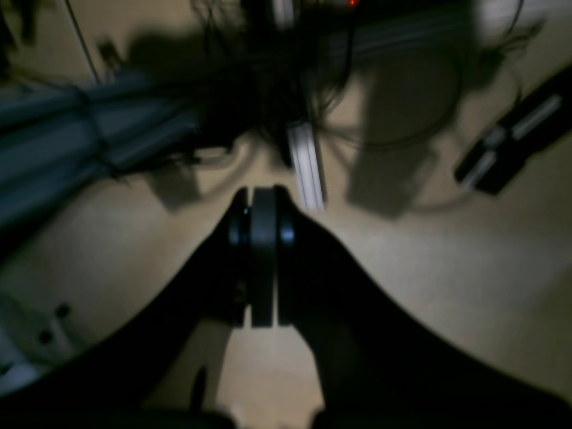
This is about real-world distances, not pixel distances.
point-to-point distance the spot at <486, 96>–the spot at <227, 165>	0.68 m
distance from camera to the dim floor located at <482, 286>	0.91 m
the spot at <227, 165> depth	1.00 m
the spot at <478, 226> depth from viewpoint	0.84 m
farther from camera (the spot at <389, 208> vs the spot at <550, 20>)	the spot at <389, 208>
the dim floor located at <482, 286> distance from the spot at <389, 208>	0.34 m
extra camera distance the spot at <364, 198> compared to the spot at <486, 96>	0.17 m
